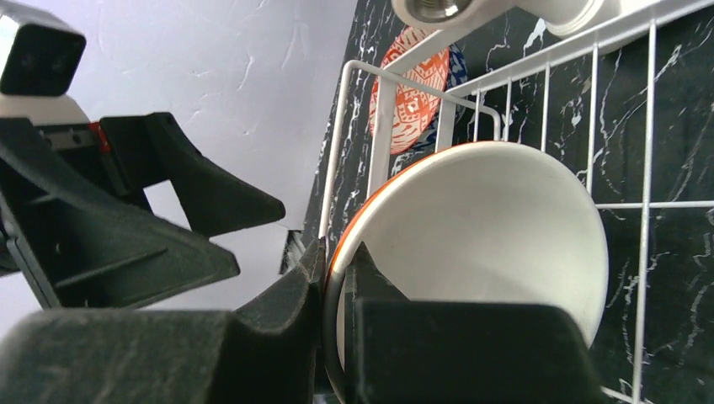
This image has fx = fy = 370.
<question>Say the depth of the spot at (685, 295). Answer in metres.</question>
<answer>About 0.178 m</answer>
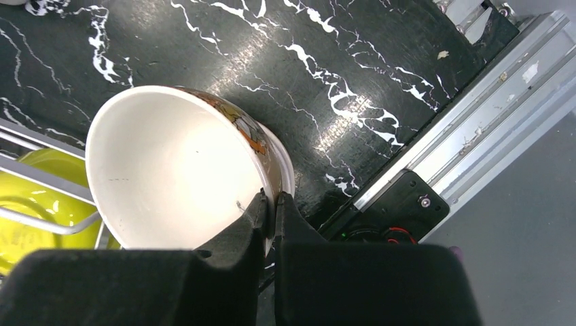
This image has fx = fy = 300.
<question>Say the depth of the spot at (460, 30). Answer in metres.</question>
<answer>About 0.273 m</answer>
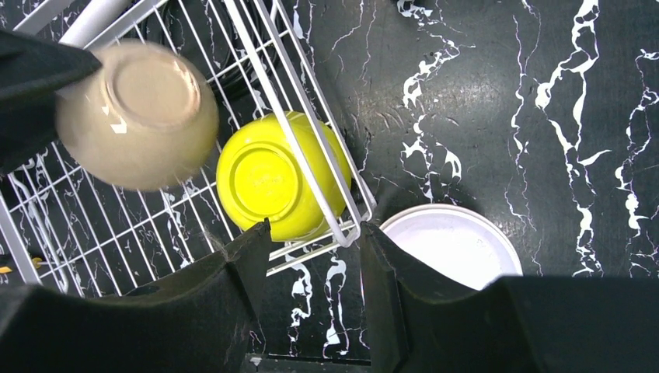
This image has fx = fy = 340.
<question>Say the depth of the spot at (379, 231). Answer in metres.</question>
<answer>About 0.126 m</answer>
